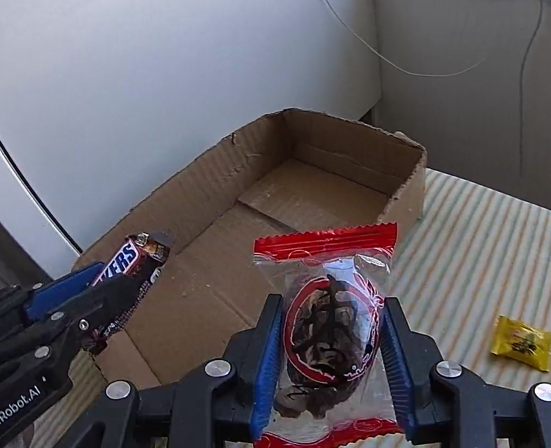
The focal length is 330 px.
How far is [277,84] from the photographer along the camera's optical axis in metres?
0.434

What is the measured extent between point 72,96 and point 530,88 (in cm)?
64.0

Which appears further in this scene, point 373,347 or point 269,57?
point 269,57

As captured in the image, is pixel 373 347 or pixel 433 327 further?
pixel 433 327

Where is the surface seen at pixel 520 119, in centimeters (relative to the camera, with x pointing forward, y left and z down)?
(45.4, -42.8, -19.1)

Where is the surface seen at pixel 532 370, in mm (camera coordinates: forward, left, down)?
(150, -158, 96)

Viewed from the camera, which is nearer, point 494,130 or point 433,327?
point 433,327

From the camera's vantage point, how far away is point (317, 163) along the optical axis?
0.330 meters

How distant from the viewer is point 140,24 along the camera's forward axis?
26.3cm

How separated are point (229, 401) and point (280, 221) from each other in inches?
8.93

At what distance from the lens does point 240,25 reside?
0.350 meters

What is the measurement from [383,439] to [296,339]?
121mm

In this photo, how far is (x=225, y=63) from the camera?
14.15 inches

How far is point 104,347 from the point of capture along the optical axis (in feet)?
0.487

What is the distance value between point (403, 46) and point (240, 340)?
634 mm

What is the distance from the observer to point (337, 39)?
0.488m

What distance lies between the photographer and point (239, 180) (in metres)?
0.325
